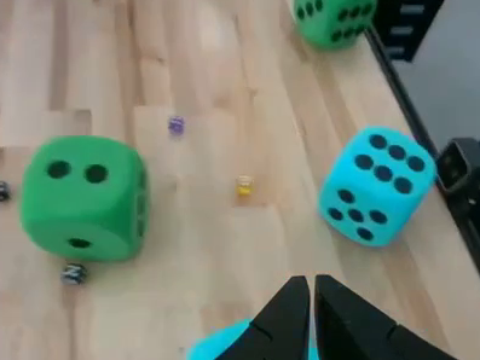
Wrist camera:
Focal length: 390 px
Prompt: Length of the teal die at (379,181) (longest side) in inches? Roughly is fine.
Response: It's about 4 in long.

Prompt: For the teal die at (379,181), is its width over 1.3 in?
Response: Yes

